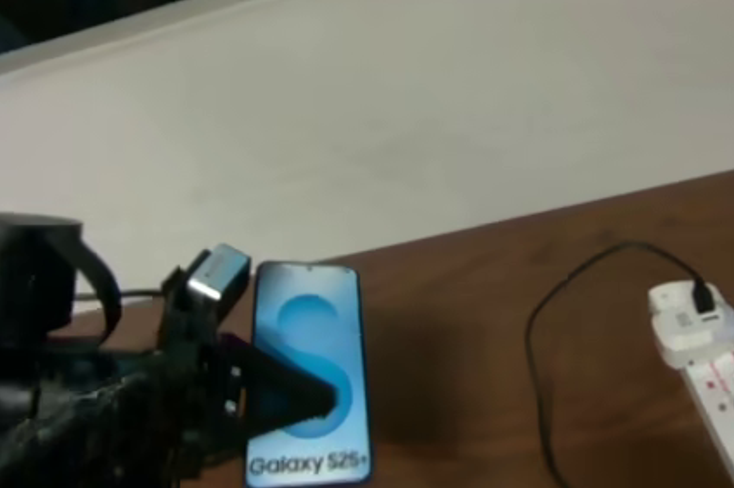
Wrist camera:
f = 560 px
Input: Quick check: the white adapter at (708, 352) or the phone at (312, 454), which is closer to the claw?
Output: The phone.
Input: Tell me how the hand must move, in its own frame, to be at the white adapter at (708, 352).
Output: Right 21.5 cm, down 24.0 cm and forward 30.7 cm.
